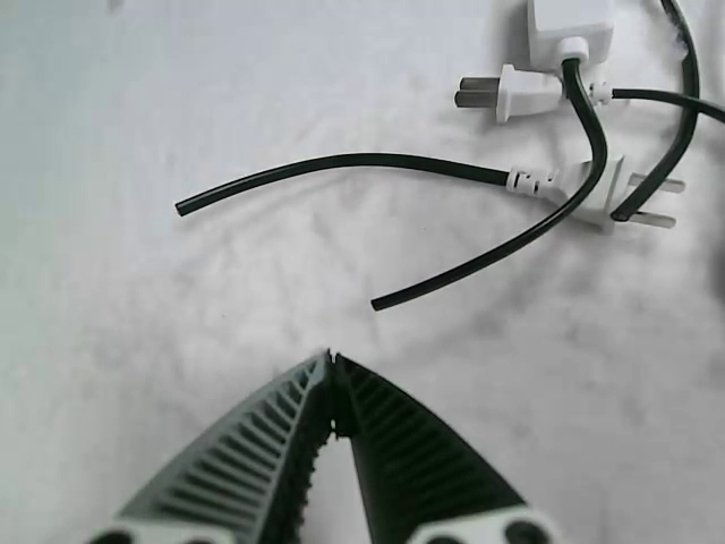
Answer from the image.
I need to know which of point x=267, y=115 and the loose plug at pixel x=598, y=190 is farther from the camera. Point x=267, y=115.
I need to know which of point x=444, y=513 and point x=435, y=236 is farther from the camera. Point x=435, y=236.
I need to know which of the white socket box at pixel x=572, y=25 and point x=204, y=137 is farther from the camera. Point x=204, y=137.
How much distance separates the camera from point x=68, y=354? 17.5 cm.
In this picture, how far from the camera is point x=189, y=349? 16.5 cm.
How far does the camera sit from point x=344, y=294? 15.9 cm.
